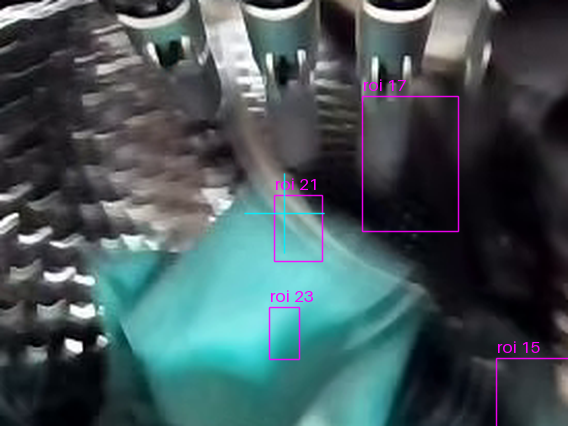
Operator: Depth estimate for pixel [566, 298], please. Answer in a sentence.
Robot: It's roughly 5 in from the lens.
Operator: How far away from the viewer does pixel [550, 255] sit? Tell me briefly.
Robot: Looks like 5 in.
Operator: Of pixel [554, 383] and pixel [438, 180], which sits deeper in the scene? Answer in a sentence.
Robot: My answer is pixel [438, 180].
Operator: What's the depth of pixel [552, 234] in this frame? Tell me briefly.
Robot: Approximately 5 in.
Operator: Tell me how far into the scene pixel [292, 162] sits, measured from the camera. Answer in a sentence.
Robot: I'd estimate 5 in.
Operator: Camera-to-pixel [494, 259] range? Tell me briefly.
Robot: Roughly 6 in from the viewpoint.
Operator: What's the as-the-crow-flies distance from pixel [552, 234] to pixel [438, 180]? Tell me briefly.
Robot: Just about 1 in.
